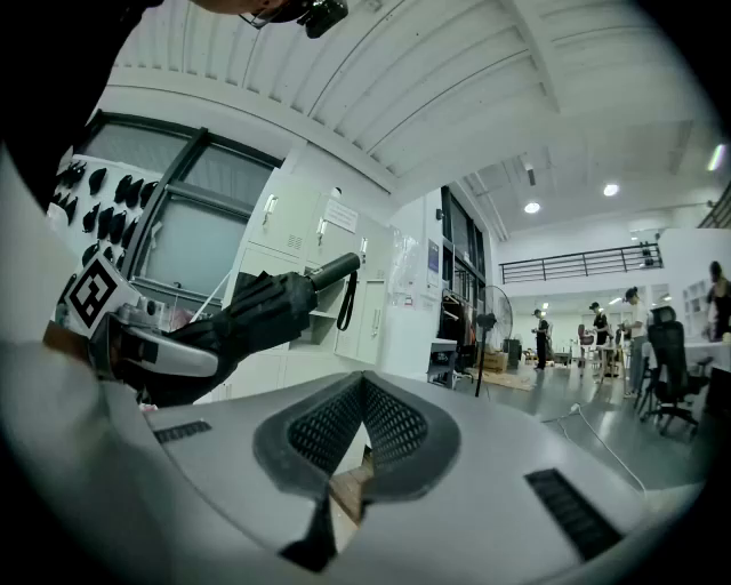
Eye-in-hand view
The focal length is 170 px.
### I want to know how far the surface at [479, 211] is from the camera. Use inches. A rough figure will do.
184 in

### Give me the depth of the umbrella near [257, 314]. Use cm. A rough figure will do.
16 cm

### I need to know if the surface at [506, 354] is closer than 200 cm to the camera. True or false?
false

